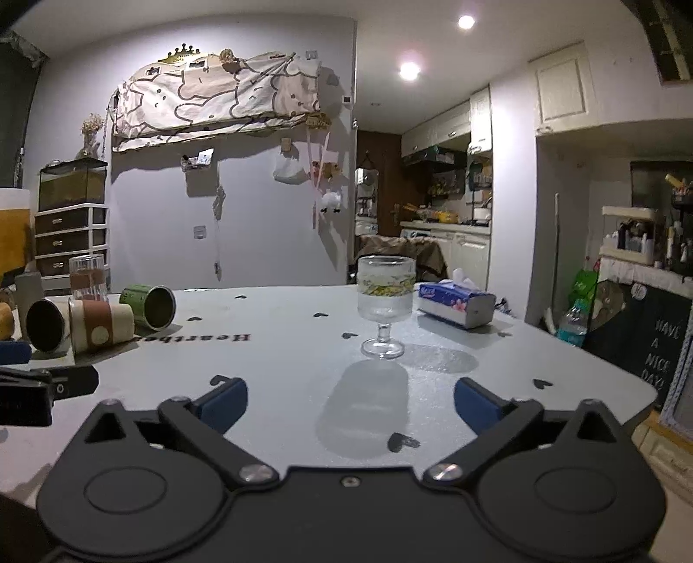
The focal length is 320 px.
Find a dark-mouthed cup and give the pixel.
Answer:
(46,331)

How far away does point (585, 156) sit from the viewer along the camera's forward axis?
4.822 feet

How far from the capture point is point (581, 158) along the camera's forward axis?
1526 millimetres

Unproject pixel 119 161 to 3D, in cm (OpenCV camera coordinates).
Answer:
(-105.4, -62.5, 106.1)

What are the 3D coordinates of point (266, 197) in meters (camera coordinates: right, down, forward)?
(-0.374, -0.440, 1.293)

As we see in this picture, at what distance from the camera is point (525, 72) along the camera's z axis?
4.434 ft

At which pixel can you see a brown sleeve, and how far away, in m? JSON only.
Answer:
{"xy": [101, 327], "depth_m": 0.347}

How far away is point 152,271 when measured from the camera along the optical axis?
1.233 m

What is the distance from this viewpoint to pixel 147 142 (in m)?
1.048

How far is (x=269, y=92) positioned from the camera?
114.3 centimetres

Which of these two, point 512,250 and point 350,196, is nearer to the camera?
point 350,196

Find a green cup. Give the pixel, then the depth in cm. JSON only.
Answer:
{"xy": [149, 305], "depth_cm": 46.3}

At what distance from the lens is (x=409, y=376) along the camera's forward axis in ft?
1.177

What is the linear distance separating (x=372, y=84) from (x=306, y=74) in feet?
3.761

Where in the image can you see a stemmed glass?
(386,303)

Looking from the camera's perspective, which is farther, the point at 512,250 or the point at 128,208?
the point at 512,250

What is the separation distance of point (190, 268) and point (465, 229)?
1926mm

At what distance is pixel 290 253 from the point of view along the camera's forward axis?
1.378 metres

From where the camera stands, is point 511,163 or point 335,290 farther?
point 511,163

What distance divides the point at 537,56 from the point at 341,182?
141.3 centimetres

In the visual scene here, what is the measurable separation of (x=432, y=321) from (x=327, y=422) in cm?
33.9

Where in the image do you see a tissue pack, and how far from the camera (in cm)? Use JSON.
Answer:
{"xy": [454, 303], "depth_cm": 51.6}
